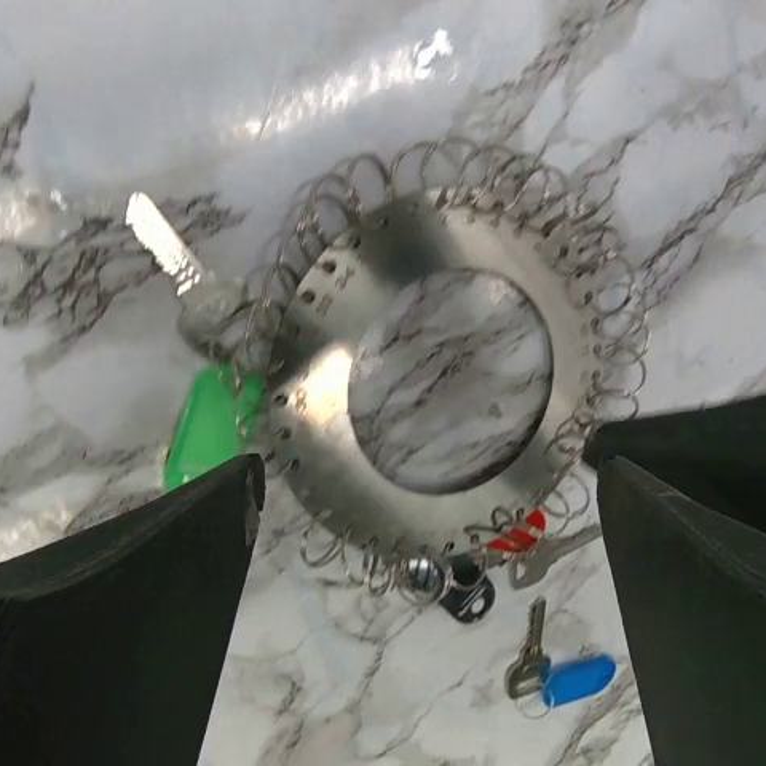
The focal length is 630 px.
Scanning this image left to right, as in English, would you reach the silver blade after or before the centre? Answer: before
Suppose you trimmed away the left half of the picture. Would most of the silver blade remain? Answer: no
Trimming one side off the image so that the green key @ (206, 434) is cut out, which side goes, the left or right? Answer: left
